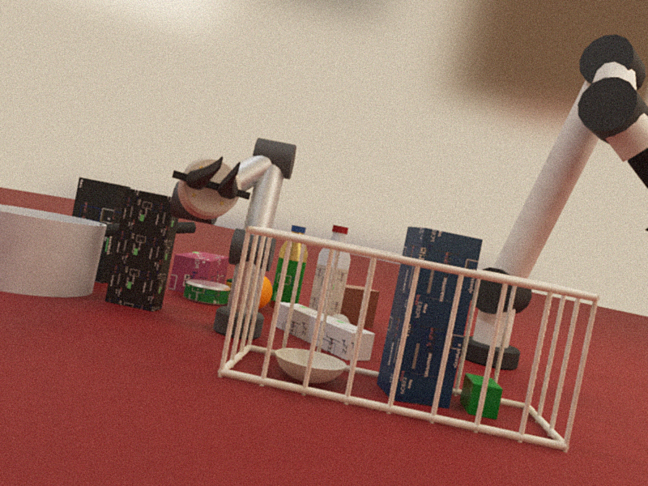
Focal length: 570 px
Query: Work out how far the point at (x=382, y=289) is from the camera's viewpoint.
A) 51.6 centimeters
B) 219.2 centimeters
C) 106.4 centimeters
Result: B) 219.2 centimeters
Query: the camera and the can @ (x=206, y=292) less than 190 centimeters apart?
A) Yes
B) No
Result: A) Yes
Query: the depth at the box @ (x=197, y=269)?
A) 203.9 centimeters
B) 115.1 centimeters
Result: B) 115.1 centimeters
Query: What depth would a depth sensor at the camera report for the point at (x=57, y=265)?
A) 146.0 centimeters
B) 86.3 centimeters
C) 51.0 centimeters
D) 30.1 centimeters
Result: B) 86.3 centimeters
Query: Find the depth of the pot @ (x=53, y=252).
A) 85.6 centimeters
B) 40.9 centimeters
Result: A) 85.6 centimeters
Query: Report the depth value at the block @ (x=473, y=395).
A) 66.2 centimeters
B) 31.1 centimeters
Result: A) 66.2 centimeters
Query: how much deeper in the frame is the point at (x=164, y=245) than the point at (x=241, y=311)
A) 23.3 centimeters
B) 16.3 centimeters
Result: A) 23.3 centimeters
